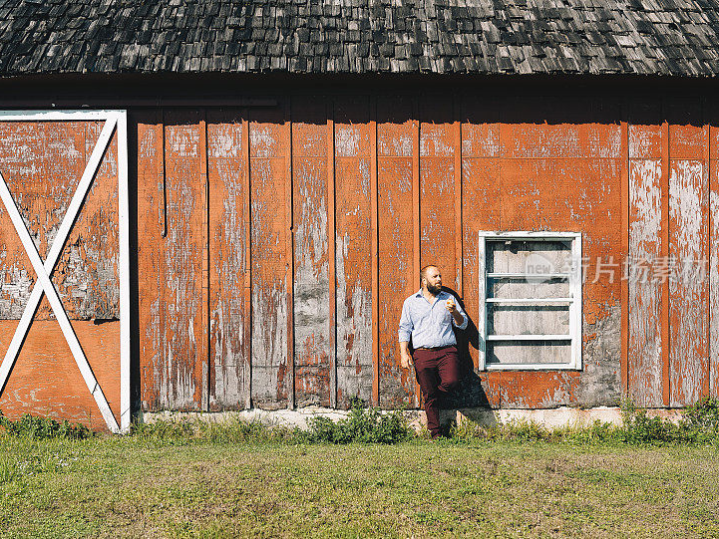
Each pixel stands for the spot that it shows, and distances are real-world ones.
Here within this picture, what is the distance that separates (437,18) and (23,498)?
5984 mm

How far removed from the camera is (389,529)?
4.14 metres

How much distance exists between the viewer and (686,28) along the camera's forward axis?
6.71m

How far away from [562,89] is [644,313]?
8.54ft

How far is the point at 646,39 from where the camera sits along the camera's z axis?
6568mm

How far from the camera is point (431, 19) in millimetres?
6678

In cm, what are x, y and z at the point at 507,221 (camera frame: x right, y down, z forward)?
(160, -52, 669)

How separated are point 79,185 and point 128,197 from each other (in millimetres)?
549

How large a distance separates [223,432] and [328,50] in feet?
13.6

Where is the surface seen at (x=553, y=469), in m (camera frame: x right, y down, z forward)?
(1.67, 1.73, 5.32)

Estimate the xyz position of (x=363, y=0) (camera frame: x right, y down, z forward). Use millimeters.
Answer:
(43, -2986, 6803)

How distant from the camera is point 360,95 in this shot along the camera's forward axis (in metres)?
6.65

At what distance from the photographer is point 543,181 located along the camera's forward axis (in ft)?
22.0

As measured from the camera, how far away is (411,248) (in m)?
6.65

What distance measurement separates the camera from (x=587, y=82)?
6.61 metres

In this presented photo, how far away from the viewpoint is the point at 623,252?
6724 mm

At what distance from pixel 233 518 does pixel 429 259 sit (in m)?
3.44

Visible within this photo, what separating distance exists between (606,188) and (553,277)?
1.11 m
